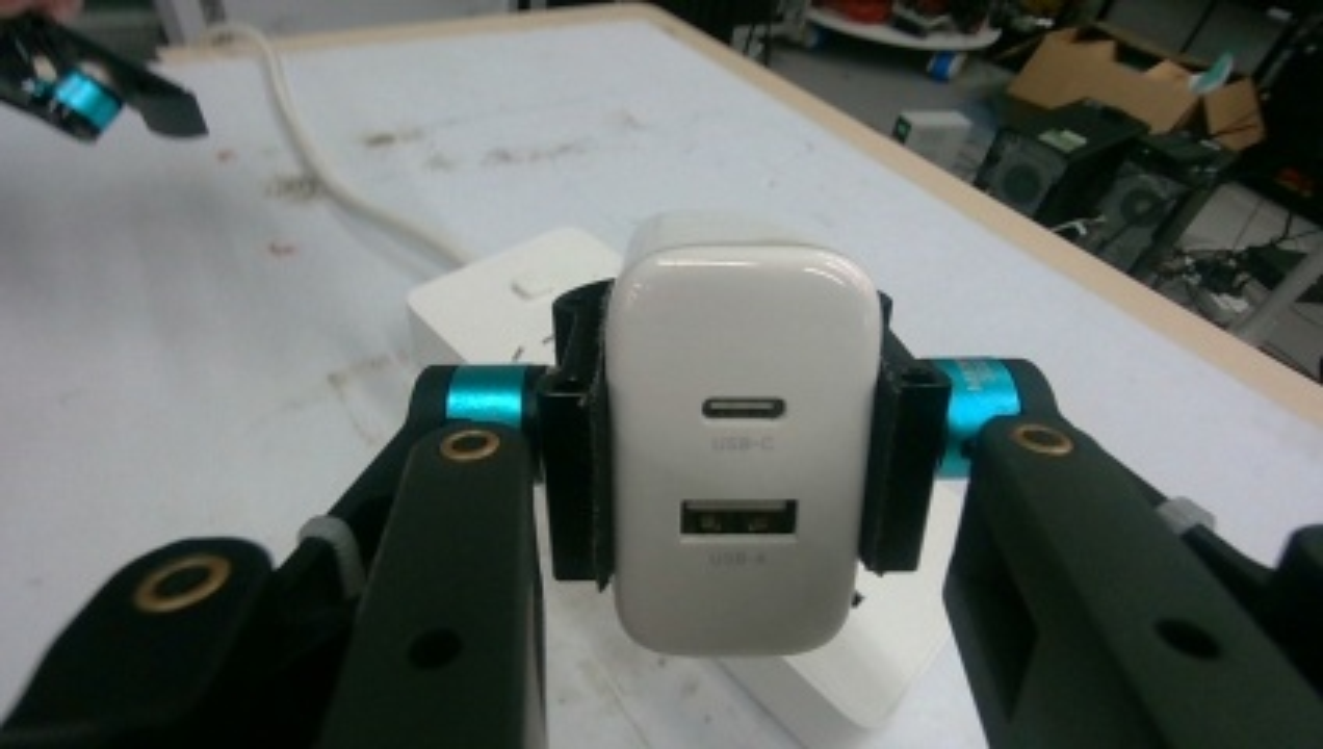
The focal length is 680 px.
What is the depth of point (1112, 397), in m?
0.311
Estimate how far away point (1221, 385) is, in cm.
32.7
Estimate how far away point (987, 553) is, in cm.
7.5
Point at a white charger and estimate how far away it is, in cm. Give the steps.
Position in the image: (741, 310)
Endpoints: (613, 433), (868, 433)
Span in pixels = 868 - 613 = 255 px
Actual span: about 3.4 cm
Distance = focal length * actual span / span in pixels = 680 * 3.4 / 255 = 9.1 cm
